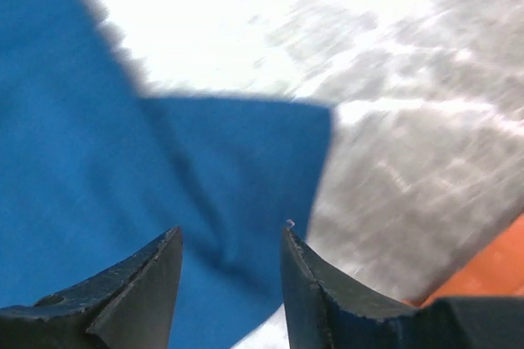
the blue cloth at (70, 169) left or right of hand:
Left.
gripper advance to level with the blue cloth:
67 mm.
